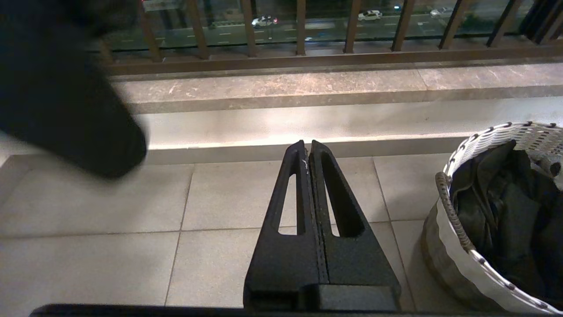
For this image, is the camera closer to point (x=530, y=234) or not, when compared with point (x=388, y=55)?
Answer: yep
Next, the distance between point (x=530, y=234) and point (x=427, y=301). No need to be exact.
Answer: 29 cm
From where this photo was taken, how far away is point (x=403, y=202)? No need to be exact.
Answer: 83 cm
